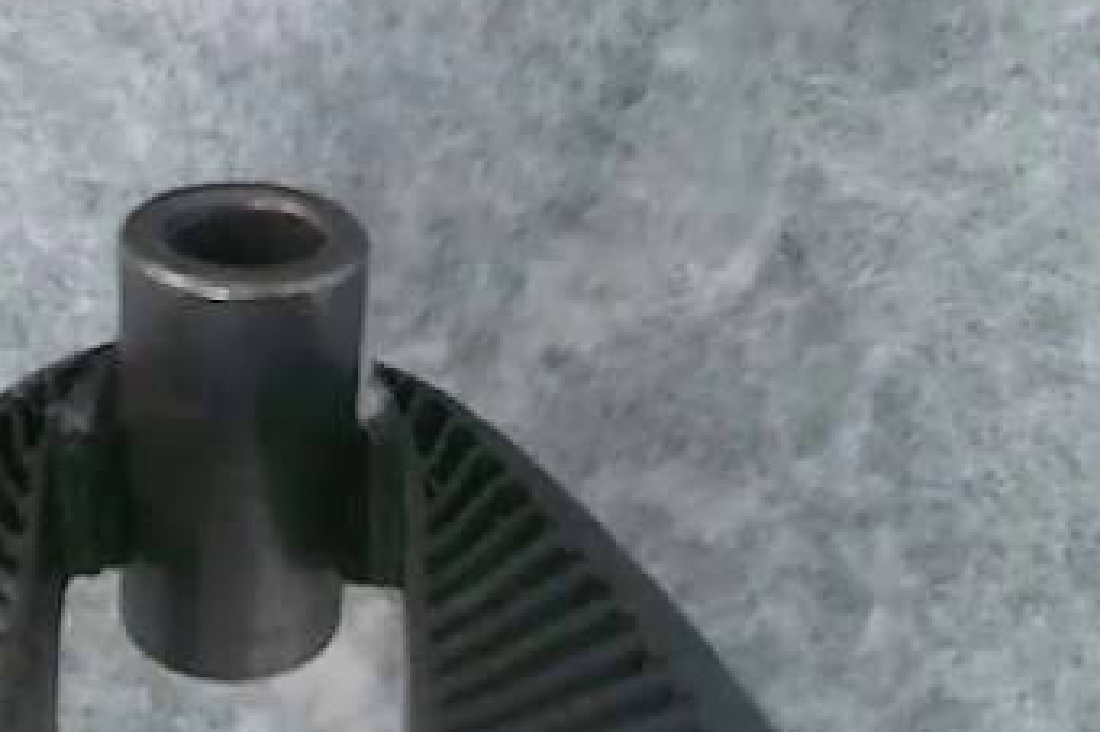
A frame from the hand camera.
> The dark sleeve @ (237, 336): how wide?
2.0 centimetres.
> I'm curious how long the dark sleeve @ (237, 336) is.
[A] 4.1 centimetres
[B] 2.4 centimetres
[A] 4.1 centimetres
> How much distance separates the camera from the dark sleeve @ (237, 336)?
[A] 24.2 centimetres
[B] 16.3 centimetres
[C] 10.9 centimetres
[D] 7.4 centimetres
[C] 10.9 centimetres
